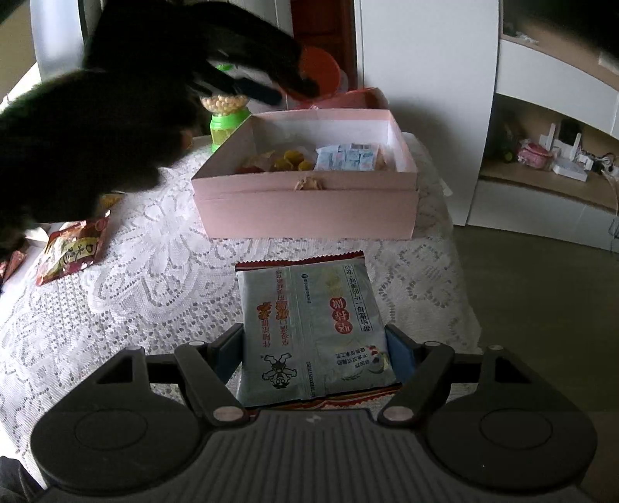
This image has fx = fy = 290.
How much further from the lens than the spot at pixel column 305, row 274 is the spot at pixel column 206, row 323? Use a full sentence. How much farther the spot at pixel column 206, row 323 is than the spot at pixel column 305, row 274 from the camera: 2.4 in.
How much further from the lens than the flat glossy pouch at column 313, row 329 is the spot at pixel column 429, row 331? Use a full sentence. How much farther the spot at pixel column 429, row 331 is than the flat glossy pouch at column 313, row 329 from the camera: 2.4 in.
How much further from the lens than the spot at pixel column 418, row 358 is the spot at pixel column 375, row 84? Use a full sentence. How much farther the spot at pixel column 375, row 84 is than the spot at pixel column 418, row 358 from the camera: 26.9 in.
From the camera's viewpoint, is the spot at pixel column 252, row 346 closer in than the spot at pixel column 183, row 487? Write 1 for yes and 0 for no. 0
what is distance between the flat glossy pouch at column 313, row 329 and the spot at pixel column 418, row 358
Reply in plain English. Straight-line distance, the flat glossy pouch at column 313, row 329 to the spot at pixel column 418, row 358: 1.9 in.
